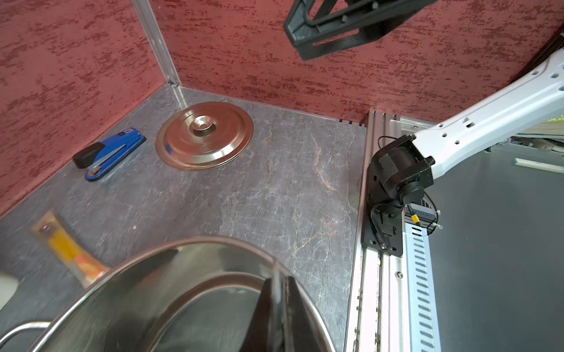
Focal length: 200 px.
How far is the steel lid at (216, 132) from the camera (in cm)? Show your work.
Actual size ≈ 26.3 cm
Opposite edges: (156, 148), (252, 124)
Size in pixels = √((252 − 156)² + (148 − 124)²) = 99 px
Depth = focal length × actual size ÷ size in pixels = 200 × 26.3 ÷ 99 = 53.1 cm
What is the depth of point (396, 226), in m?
0.387
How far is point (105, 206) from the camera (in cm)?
42.7
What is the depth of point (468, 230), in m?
0.389
